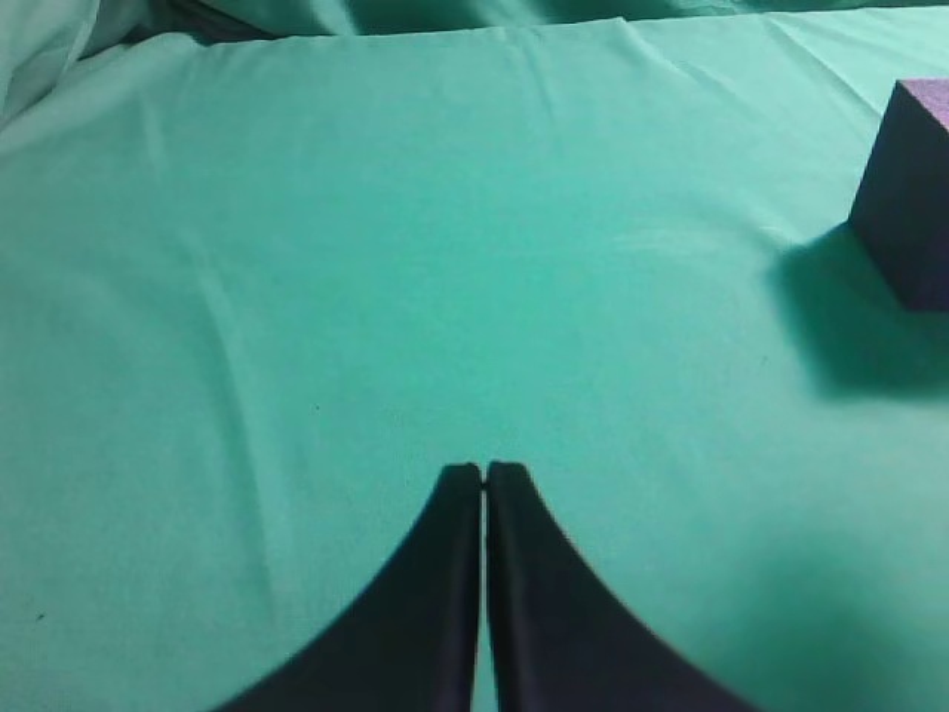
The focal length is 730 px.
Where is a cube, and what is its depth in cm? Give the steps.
Pixel: (908, 195)
Edges: (898, 80), (898, 300)
Apparent size = 300 - 80 = 220 px
Real size ~ 10.3 cm
Distance from the camera = focal length * real size / apparent size = 730 * 10.3 / 220 = 34.2 cm
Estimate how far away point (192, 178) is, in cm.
46.0
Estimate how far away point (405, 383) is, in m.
0.319
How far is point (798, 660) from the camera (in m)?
0.221
